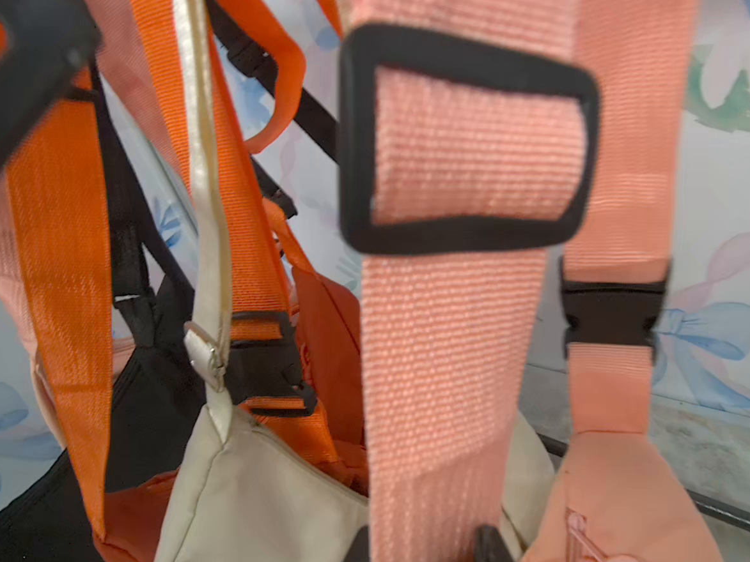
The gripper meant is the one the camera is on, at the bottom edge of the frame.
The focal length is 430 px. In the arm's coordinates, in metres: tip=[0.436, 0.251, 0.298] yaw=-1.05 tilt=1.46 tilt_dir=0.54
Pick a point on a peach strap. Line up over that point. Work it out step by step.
Peach strap: pixel (477, 151)
Where the gripper would land: (438, 551)
Offset right in the image ~ 0.020 m
Offset up in the image ~ 0.013 m
Image right, in the arm's axes = (cos(yaw), sin(yaw)) = (cos(-1.05), sin(-1.05)) = (0.498, -0.867)
Image up, in the arm's axes = (-sin(yaw), cos(yaw)) = (0.867, 0.498)
Move = offset right * image right + offset up * image up = 0.020 * (0.498, -0.867) + 0.013 * (0.867, 0.498) = (0.021, -0.011) m
New position = tip + move = (0.436, 0.251) + (0.021, -0.011) = (0.457, 0.240) m
Length of the move = sqrt(0.021**2 + (-0.011)**2) = 0.024 m
Lined up before moving (within 0.02 m)? 0.024 >= 0.02, so no
